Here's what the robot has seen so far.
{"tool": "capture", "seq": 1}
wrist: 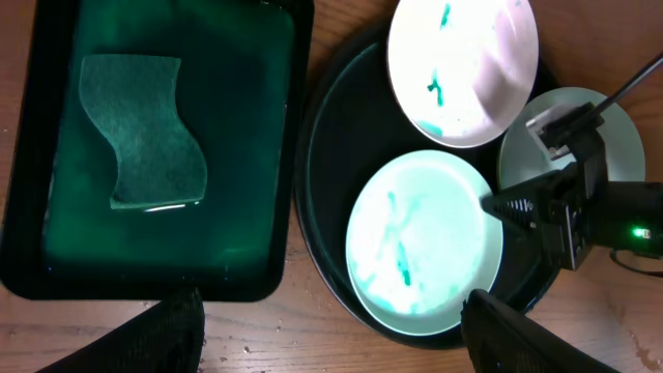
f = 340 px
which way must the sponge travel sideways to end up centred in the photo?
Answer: right
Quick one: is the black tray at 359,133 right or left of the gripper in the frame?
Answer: right
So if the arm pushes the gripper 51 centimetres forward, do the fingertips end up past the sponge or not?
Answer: Yep
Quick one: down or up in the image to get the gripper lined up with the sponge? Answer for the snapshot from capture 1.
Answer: up
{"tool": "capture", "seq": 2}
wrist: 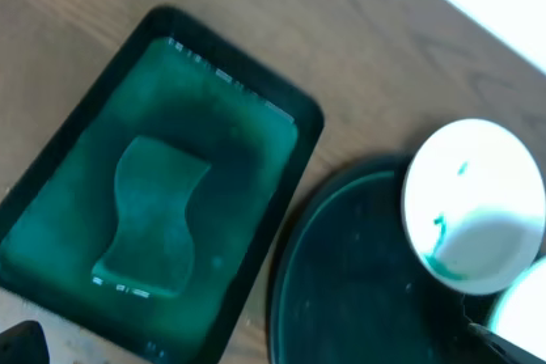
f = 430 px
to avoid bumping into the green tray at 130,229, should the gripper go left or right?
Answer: right
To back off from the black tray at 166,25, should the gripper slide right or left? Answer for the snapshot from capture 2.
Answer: right
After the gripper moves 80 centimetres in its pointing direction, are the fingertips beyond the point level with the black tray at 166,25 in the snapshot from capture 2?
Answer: Yep
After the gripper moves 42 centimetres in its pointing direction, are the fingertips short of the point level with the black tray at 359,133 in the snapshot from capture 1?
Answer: Nope
